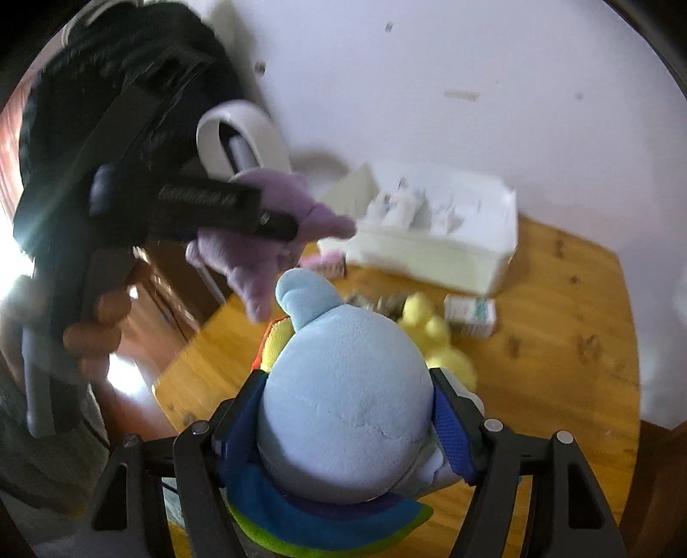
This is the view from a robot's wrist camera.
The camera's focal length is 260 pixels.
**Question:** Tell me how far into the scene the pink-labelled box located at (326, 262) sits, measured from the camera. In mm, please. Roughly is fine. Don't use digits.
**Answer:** Three hundred ninety millimetres.

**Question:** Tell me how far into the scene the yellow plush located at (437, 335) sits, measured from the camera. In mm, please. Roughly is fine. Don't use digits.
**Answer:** Two hundred thirty-two millimetres.

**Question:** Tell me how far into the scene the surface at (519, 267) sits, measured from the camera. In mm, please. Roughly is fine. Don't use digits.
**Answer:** Three hundred fifty-three millimetres.

